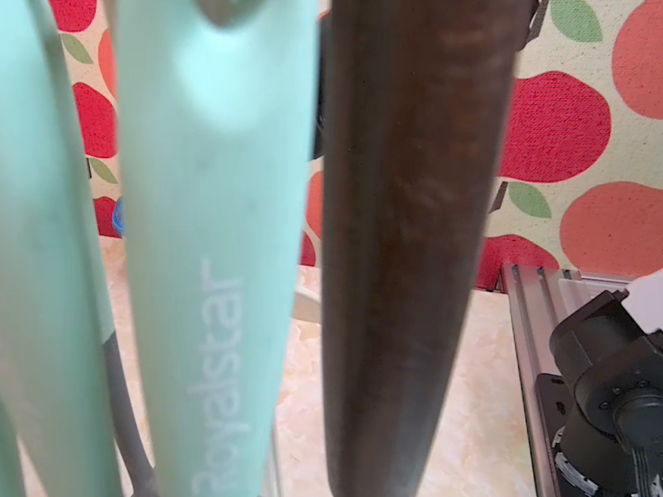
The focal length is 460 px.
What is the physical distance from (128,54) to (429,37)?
0.032 m

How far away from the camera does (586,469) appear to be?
44.2 cm

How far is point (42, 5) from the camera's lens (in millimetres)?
50

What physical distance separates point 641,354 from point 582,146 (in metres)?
0.337

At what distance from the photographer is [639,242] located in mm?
705

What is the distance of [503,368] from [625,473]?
15.7 centimetres

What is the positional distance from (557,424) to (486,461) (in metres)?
0.079

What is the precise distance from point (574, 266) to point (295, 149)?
75.0 cm

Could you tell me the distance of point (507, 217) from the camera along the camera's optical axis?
71.3 cm

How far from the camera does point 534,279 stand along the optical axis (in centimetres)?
71.5

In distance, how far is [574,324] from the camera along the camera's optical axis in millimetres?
437

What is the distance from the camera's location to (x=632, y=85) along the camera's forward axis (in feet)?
2.024

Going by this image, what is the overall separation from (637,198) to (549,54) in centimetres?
20.2

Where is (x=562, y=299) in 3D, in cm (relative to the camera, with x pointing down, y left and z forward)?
(6.1, -27.6, 68.3)

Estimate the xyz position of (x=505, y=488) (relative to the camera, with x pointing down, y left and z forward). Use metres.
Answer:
(0.195, -0.142, 0.453)

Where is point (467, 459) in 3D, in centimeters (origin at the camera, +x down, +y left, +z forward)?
(18.2, -11.8, 47.2)

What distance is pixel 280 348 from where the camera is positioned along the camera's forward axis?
6.6 cm

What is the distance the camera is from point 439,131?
5.9 centimetres
